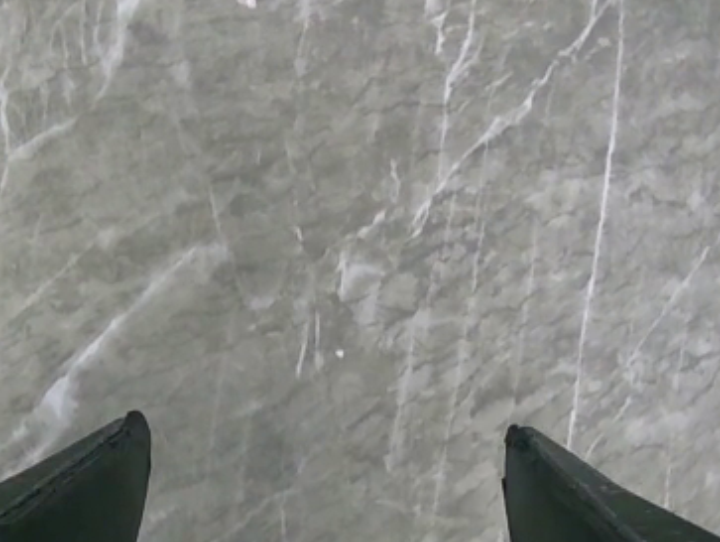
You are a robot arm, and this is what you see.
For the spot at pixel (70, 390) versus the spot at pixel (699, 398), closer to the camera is the spot at pixel (70, 390).
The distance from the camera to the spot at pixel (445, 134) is 385 mm.
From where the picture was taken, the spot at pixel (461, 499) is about 372 mm away.
